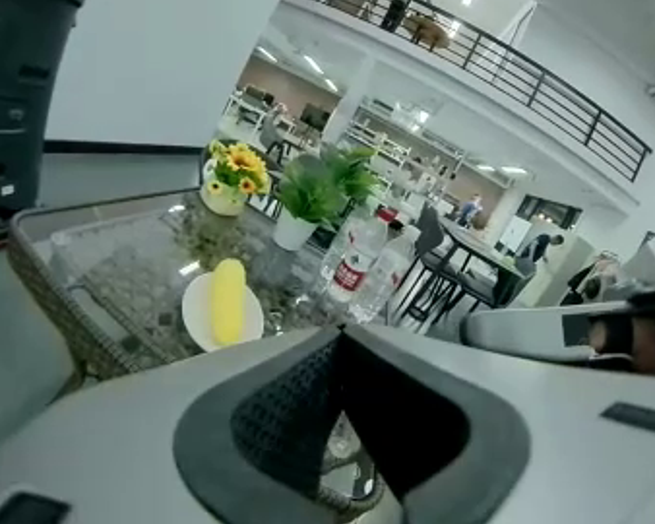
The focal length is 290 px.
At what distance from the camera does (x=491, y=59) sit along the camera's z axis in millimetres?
3668

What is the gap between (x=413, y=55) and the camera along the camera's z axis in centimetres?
366.7

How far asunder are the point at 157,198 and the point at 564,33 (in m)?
6.162

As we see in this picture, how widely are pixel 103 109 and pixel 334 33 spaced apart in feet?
12.724

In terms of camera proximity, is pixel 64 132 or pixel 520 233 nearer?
pixel 64 132

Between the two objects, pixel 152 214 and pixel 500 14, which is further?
pixel 500 14

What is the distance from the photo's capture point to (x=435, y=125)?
4604mm

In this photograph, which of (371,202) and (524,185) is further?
(524,185)

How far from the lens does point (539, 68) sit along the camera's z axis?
338.6 centimetres

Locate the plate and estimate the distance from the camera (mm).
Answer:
(196, 315), 402 mm

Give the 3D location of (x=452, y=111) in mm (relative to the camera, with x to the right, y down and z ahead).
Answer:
(2173, -2486, 4305)

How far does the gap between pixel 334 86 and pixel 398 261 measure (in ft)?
16.680

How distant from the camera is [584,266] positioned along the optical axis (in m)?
4.356

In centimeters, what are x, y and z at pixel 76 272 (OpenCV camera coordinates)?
(-34.6, 3.4, 34.6)

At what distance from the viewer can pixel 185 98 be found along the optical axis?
234.6 centimetres

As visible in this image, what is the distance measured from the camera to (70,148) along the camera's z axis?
1647 millimetres

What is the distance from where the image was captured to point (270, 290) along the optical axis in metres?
0.596

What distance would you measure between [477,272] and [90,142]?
3.714m
